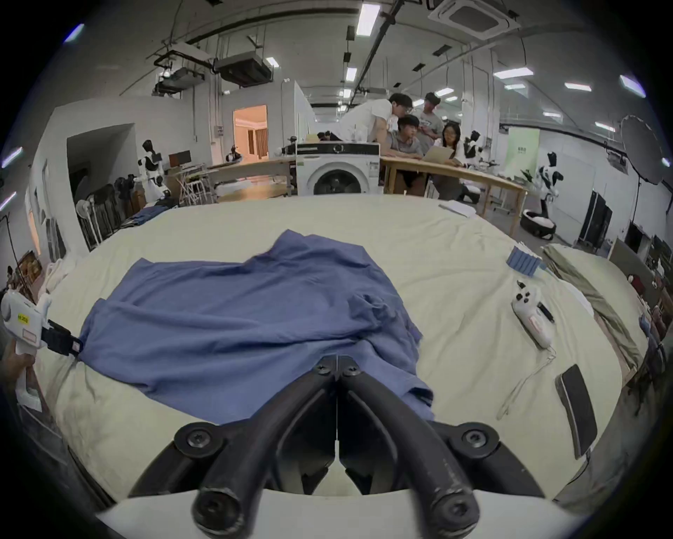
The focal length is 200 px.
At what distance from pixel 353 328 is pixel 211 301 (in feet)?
0.768

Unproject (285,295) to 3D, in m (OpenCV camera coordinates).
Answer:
(-0.080, 0.041, 0.305)

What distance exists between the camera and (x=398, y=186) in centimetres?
197.7

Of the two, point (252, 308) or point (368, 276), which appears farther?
point (368, 276)

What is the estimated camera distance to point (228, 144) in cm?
481.5

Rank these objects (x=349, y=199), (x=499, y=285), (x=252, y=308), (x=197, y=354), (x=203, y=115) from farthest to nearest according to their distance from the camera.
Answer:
(x=203, y=115)
(x=349, y=199)
(x=499, y=285)
(x=252, y=308)
(x=197, y=354)

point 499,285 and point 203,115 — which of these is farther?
point 203,115

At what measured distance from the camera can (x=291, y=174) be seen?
1.540 metres

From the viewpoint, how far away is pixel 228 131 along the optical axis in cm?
459.6

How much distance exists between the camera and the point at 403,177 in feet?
6.461

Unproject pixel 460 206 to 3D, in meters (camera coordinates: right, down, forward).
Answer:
(0.615, -0.312, 0.833)

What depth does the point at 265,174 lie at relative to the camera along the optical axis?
54.63 inches

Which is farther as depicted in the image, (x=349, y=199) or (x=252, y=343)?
(x=349, y=199)

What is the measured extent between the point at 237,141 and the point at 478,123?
7378 mm

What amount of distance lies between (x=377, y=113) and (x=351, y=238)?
168.5 centimetres

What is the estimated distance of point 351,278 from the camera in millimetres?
333

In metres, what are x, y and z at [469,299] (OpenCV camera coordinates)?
(0.241, 0.054, 0.306)

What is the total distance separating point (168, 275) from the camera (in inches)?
13.13

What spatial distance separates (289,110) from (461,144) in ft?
16.875

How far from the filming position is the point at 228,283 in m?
0.323

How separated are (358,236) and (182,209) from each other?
103.5cm

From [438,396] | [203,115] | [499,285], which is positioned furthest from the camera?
[203,115]

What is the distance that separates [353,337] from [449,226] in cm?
57.0
